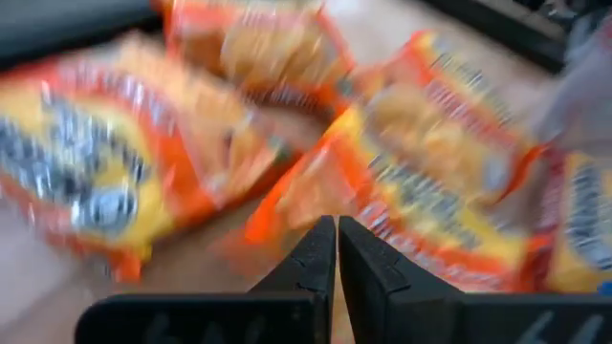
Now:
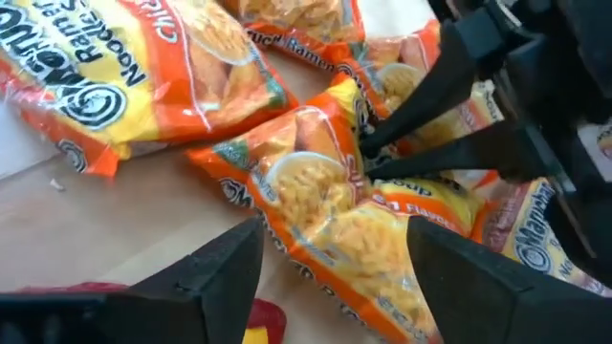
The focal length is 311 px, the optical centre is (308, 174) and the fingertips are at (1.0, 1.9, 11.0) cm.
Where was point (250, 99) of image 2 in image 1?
[255, 162]
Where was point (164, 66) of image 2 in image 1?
[167, 152]
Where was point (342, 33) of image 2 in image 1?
[331, 70]
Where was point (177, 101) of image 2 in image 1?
[186, 185]
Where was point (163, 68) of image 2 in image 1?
[165, 155]
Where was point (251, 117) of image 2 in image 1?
[261, 178]
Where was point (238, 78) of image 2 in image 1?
[240, 145]
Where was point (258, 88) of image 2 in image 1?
[261, 149]
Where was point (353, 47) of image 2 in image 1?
[339, 85]
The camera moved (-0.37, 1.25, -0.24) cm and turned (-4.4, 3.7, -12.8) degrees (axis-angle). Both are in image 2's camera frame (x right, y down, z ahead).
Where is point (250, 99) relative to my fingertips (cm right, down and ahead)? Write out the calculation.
Same point in image 1: (255, 162)
Lens distortion: small
Corrected for the turn = (255, 162) rotated by (4.4, -3.7, 12.8) degrees = (241, 124)
Shift in y = 124 - 99 = 25 px
Pixels from centre = 124 - 174 = -50 px
Depth = (focal length × move down - pixels from centre × move ahead) / shift = (311 × 1.25 - (-50) × (-0.24)) / 25 = (388.75 - 12) / 25 = 376.75 / 25 = 15.1 cm
Right of the camera = (x - centre x) × depth / focal length = (250 - 308) × 15.1 / 311 = -2.8 cm
Down from the camera = (y - centre y) × depth / focal length = (99 - 174) × 15.1 / 311 = -3.6 cm
Offset = (right, down, depth) - fingertips = (-2.8, -3.6, 15.1) - (1.0, 1.9, 11.0) = (-3.8, -5.5, 4.1) cm
Between the fingers? no
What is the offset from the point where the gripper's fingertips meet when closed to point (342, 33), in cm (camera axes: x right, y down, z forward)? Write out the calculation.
Same point in image 1: (331, 70)
Lens distortion: small
Corrected for the turn = (331, 70) rotated by (4.4, -3.7, 12.8) degrees = (337, 49)
Shift in y = 49 - 33 = 16 px
Pixels from centre = 49 - 174 = -125 px
Depth = (focal length × move down - pixels from centre × move ahead) / shift = (311 × 1.25 - (-125) × (-0.24)) / 16 = (388.75 - 30) / 16 = 358.75 / 16 = 22.4 cm
Right of the camera = (x - centre x) × depth / focal length = (342 - 308) × 22.4 / 311 = 2.4 cm
Down from the camera = (y - centre y) × depth / focal length = (33 - 174) × 22.4 / 311 = -10.2 cm
Offset = (right, down, depth) - fingertips = (2.4, -10.2, 22.4) - (1.0, 1.9, 11.0) = (1.4, -12.1, 11.4) cm
Between the fingers? no
